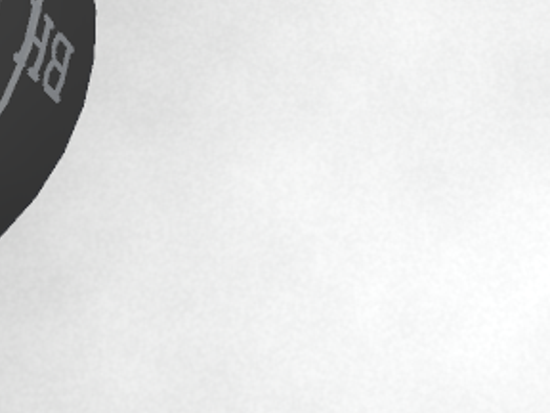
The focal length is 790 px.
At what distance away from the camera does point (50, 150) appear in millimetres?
114

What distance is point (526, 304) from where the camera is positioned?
107 mm

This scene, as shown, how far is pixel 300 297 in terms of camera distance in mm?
112

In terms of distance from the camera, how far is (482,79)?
0.117 metres

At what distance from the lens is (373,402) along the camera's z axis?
0.106 m

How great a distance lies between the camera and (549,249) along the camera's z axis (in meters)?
0.109

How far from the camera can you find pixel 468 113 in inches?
4.56

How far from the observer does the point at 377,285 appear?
11.1 centimetres
